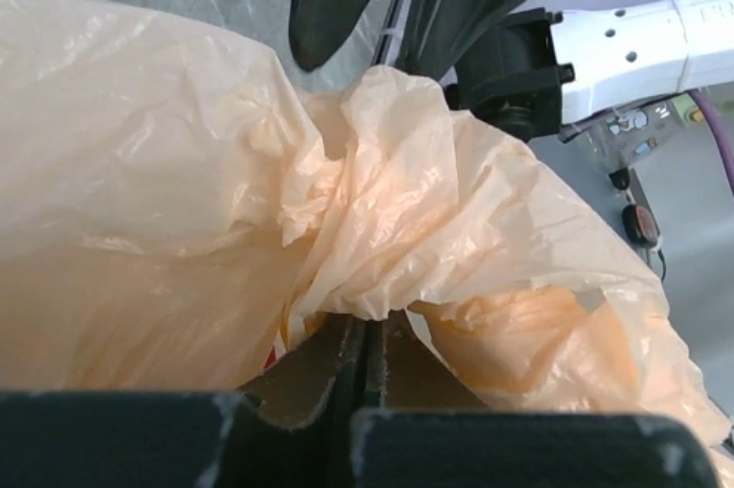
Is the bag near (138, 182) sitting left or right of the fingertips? Left
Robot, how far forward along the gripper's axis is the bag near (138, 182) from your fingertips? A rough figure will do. 2cm
